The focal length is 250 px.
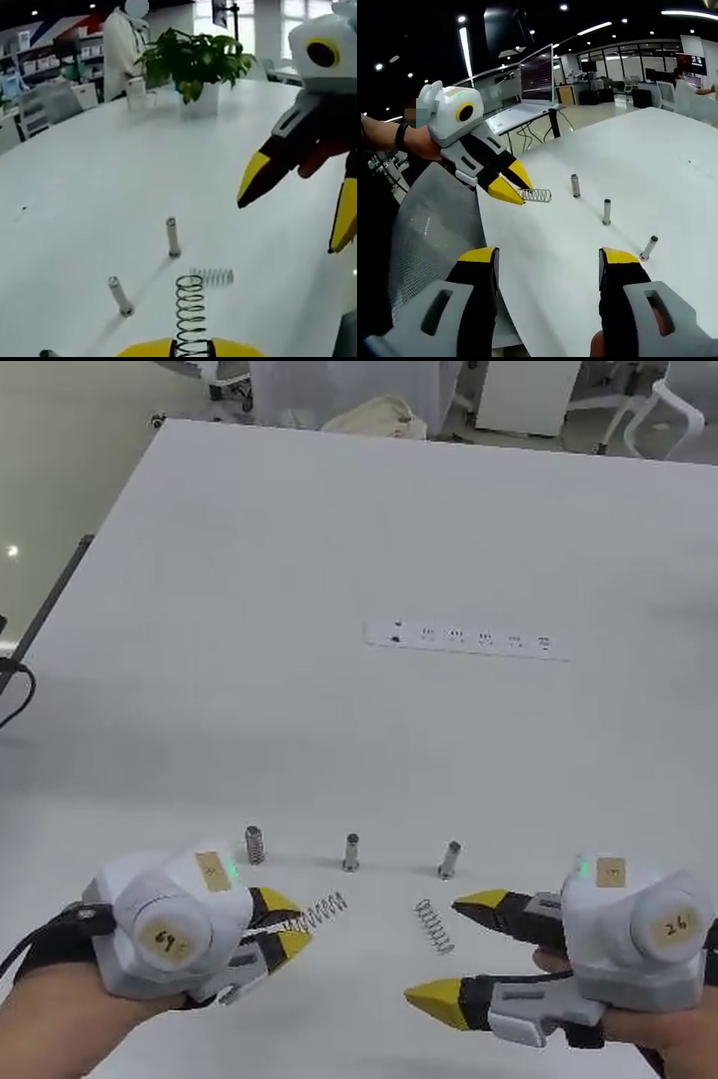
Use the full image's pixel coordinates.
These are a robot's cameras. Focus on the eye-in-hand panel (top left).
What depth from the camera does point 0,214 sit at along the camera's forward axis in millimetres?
456

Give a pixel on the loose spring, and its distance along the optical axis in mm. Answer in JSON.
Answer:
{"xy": [212, 275], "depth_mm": 275}

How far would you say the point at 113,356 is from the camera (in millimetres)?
193

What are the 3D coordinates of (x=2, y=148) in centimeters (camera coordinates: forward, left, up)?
(231.3, 205.2, 46.5)

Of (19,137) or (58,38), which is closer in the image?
(19,137)

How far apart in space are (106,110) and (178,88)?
1.679 feet

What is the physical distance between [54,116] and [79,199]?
7.192 ft

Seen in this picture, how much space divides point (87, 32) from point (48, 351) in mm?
6094

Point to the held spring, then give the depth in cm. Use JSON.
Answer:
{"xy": [192, 314], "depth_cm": 23.2}

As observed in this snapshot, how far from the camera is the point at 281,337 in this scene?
0.193 m

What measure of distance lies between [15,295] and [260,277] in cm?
34.0

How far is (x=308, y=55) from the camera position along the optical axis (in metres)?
0.157

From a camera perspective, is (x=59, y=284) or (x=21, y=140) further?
(x=21, y=140)

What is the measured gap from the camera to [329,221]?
340mm

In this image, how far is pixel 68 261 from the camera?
1.038 feet

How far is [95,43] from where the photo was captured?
4783 mm

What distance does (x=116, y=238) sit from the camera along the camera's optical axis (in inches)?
13.79

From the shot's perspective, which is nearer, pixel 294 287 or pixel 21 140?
pixel 294 287

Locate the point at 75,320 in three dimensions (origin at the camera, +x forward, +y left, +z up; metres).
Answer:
(0.232, 0.125, -0.158)
